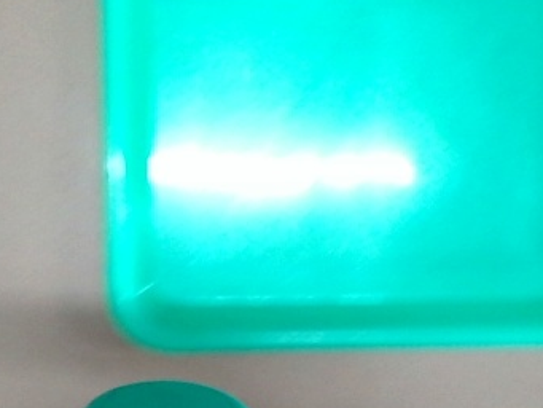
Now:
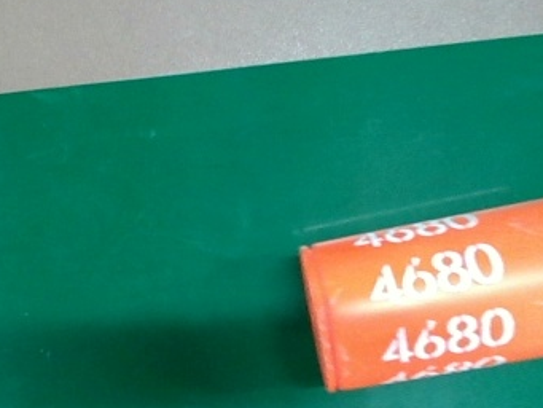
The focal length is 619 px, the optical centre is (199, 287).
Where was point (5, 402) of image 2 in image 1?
out of view
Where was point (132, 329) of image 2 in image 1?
out of view
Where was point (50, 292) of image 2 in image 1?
out of view
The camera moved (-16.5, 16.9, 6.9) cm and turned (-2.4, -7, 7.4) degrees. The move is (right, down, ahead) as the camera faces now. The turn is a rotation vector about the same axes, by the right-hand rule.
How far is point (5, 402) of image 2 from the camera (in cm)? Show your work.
Match in image 1: out of view, so can't triangulate
Depth ≈ 22.3 cm
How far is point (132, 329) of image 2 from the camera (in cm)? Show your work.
Match in image 1: out of view, so can't triangulate
Depth ≈ 21.5 cm
